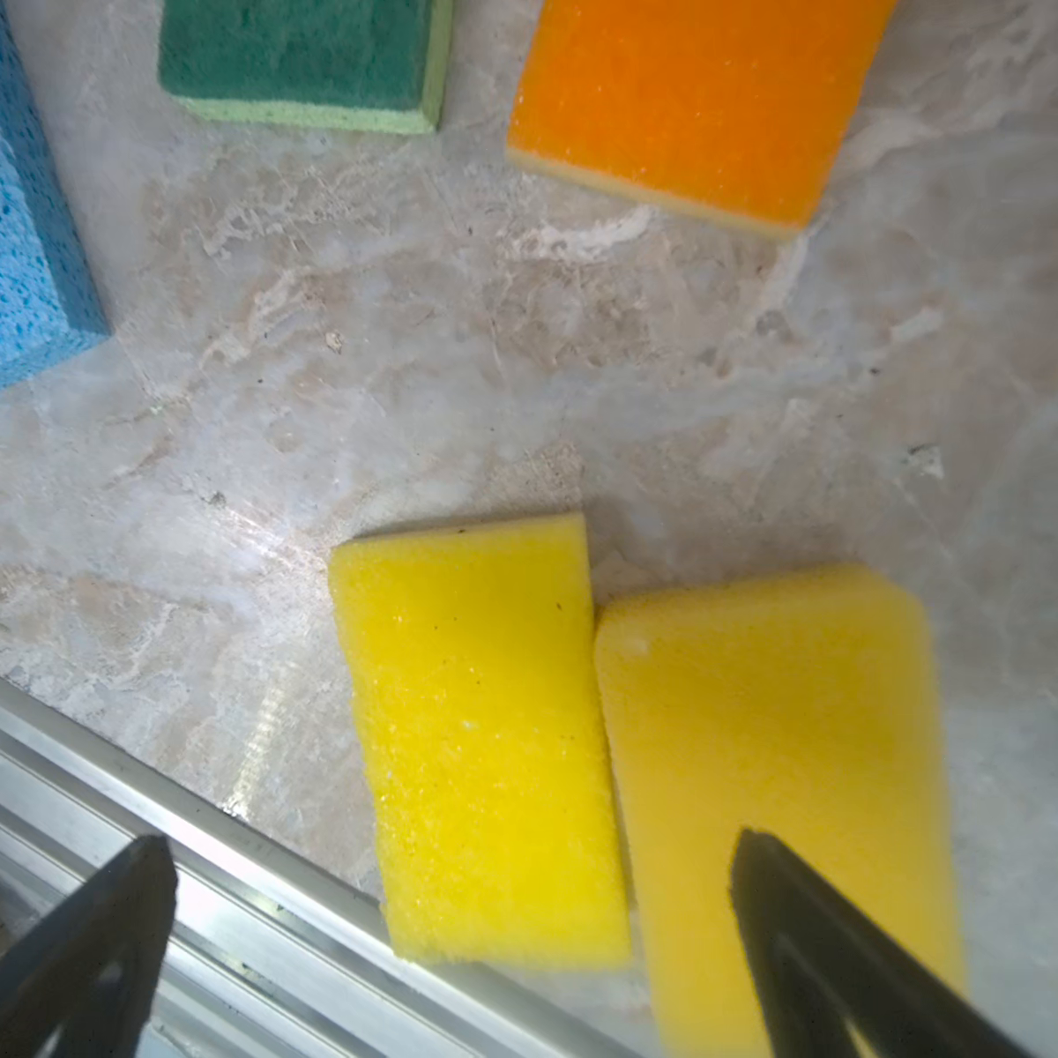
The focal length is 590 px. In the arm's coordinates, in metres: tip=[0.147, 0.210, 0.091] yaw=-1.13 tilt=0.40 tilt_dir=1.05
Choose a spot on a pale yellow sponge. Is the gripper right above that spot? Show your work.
Pale yellow sponge: at (465, 607)
Spot straight below the gripper: (504, 694)
Offset right in the image: about -0.011 m
Offset up in the image: about 0.022 m
Image right, in the arm's axes = (cos(yaw), sin(yaw)) = (cos(-1.13), sin(-1.13)) = (0.427, -0.904)
Image up, in the arm's axes = (-sin(yaw), cos(yaw)) = (0.904, 0.427)
Move = offset right * image right + offset up * image up = -0.011 * (0.427, -0.904) + 0.022 * (0.904, 0.427) = (0.015, 0.019) m
Target = tip + move = (0.147, 0.210) + (0.015, 0.019) = (0.162, 0.229) m
Distance to move = sqrt(0.015^2 + 0.019^2) = 0.024 m
Lined up (within 0.02 m)? 0.024 >= 0.02, so no
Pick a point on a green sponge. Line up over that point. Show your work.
Green sponge: at (330, 63)
Spot straight below the gripper: (504, 694)
Offset right in the image: about -0.041 m
Offset up in the image: about 0.145 m
Image right, in the arm's axes = (cos(yaw), sin(yaw)) = (cos(-1.13), sin(-1.13)) = (0.427, -0.904)
Image up, in the arm's axes = (-sin(yaw), cos(yaw)) = (0.904, 0.427)
Move = offset right * image right + offset up * image up = -0.041 * (0.427, -0.904) + 0.145 * (0.904, 0.427) = (0.114, 0.099) m
Target = tip + move = (0.147, 0.210) + (0.114, 0.099) = (0.261, 0.309) m
Distance to move = sqrt(0.114^2 + 0.099^2) = 0.151 m
Lined up to begin with (within 0.02 m)? 0.151 >= 0.02, so no
